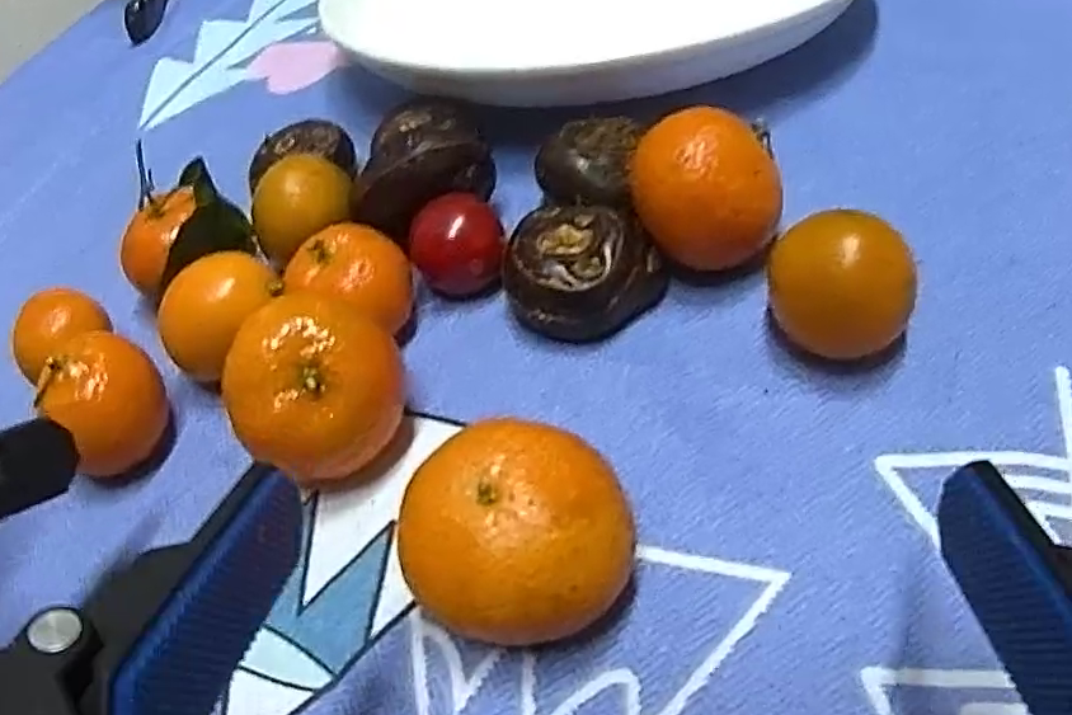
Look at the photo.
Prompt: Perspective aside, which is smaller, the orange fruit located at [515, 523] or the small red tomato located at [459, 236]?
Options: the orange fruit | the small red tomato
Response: the small red tomato

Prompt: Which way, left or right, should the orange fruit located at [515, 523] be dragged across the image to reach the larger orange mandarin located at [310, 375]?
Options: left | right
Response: left

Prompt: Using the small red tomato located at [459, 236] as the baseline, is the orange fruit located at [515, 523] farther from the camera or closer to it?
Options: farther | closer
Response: closer

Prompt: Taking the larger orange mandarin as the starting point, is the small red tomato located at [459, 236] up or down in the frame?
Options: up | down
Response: up

